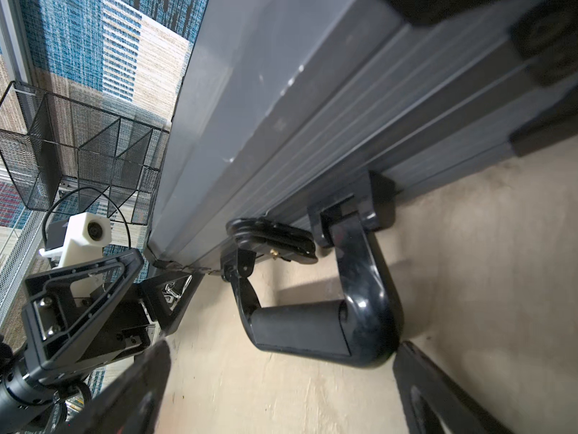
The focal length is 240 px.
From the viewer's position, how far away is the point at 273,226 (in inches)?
5.34

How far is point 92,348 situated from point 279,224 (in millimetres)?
191

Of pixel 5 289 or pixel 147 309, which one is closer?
pixel 147 309

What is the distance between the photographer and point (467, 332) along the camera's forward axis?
0.096 m

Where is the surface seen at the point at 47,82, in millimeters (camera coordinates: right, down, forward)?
(-541, -281, 531)

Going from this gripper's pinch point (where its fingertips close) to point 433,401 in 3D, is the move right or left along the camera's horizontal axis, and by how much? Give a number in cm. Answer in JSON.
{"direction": "right", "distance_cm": 4.5}

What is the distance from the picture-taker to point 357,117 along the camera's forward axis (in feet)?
0.219

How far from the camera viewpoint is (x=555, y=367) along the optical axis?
7.6cm

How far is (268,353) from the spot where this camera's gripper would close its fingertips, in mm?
122

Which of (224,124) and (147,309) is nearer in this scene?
(224,124)

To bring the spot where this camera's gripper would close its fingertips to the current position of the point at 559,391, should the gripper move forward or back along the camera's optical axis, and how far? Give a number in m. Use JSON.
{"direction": "back", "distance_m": 0.021}

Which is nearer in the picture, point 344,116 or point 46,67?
point 344,116

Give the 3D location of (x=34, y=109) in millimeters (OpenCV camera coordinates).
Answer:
(-574, -224, 533)

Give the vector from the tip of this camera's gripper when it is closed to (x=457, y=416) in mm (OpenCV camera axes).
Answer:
(46, -1, -30)

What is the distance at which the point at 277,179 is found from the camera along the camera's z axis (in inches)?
3.75

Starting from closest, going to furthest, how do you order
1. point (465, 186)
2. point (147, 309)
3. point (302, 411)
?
point (465, 186)
point (302, 411)
point (147, 309)

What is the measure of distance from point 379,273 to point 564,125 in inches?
2.68

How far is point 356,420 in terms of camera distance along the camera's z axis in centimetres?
12.5

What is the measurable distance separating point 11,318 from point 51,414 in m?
0.672

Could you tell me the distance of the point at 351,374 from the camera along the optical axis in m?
0.133

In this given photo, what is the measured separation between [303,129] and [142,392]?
0.295 feet

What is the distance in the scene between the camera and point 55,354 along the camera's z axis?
17.0 cm

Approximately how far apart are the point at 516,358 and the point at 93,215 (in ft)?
1.133

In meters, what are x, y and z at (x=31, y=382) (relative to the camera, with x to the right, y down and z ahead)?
(-0.213, 0.128, 0.198)

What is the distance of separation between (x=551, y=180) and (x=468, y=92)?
0.055 metres

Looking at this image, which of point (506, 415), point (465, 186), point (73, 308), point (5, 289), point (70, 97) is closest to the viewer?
point (506, 415)

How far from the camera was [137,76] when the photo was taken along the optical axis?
0.539 meters
